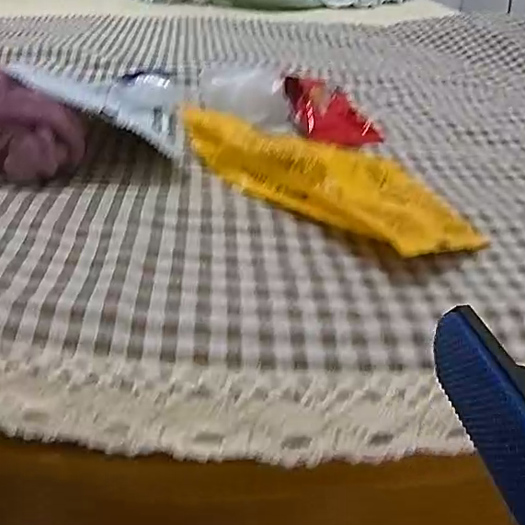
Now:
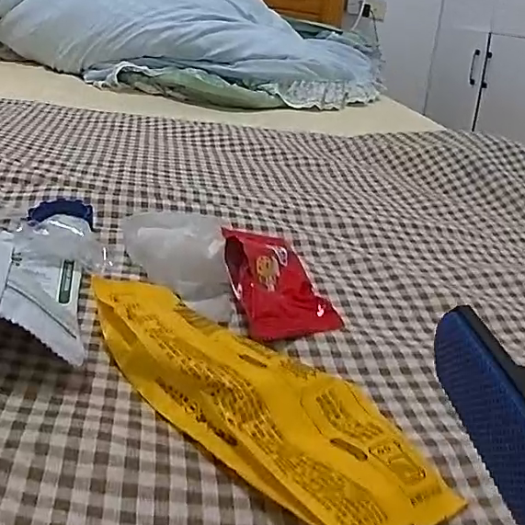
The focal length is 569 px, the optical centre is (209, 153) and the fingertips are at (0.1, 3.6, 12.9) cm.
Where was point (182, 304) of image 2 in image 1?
[254, 127]
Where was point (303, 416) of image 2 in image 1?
[358, 179]
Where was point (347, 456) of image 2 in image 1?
[392, 203]
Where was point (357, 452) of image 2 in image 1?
[399, 200]
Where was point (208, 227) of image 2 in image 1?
[269, 72]
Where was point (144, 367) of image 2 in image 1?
[231, 159]
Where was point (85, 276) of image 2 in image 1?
[173, 114]
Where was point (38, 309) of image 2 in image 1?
[145, 122]
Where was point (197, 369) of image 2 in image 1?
[272, 151]
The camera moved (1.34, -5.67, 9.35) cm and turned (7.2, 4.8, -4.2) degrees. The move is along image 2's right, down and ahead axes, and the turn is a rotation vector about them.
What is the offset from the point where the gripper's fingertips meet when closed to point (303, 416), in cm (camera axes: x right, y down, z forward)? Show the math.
In image 1: (358, 179)
Lens distortion: too large to triangulate
Depth by eye: about 23.6 cm
Right of the camera: about 4.3 cm
Down from the camera: about 12.0 cm
From the fingertips = (right, down, depth) - fingertips = (4.3, 12.0, 23.6) - (0.1, 3.6, 12.9) = (4.2, 8.4, 10.7) cm
Between the fingers? no
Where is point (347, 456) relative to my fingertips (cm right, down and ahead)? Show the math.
In image 1: (392, 203)
Lens distortion: too large to triangulate
Depth by eye: about 21.0 cm
Right of the camera: about 5.8 cm
Down from the camera: about 12.8 cm
From the fingertips = (right, down, depth) - fingertips = (5.8, 12.8, 21.0) - (0.1, 3.6, 12.9) = (5.7, 9.2, 8.1) cm
Between the fingers? no
